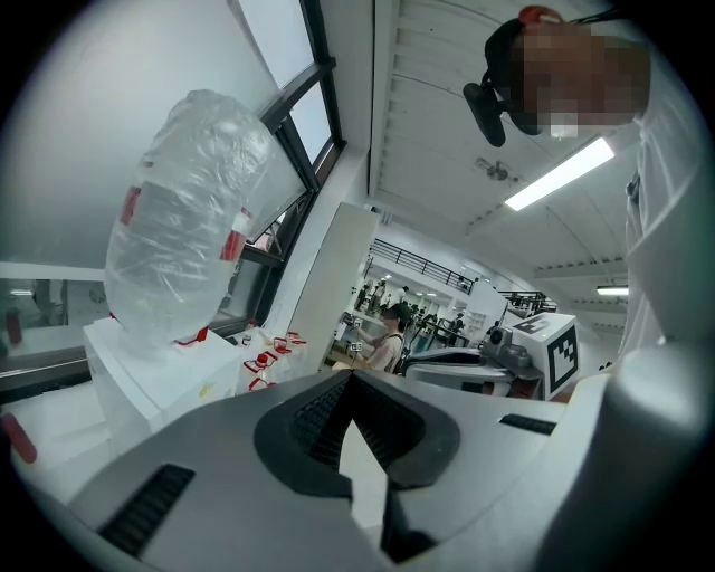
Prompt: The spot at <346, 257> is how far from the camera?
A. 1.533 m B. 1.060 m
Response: A. 1.533 m

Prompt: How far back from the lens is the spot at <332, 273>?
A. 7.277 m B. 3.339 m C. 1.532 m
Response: C. 1.532 m

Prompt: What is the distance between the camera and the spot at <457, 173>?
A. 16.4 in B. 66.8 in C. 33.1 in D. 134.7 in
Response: B. 66.8 in

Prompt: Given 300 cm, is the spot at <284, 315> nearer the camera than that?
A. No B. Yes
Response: B. Yes

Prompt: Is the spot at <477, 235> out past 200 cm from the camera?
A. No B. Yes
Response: B. Yes

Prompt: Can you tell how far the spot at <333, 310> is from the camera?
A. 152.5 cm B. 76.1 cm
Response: A. 152.5 cm

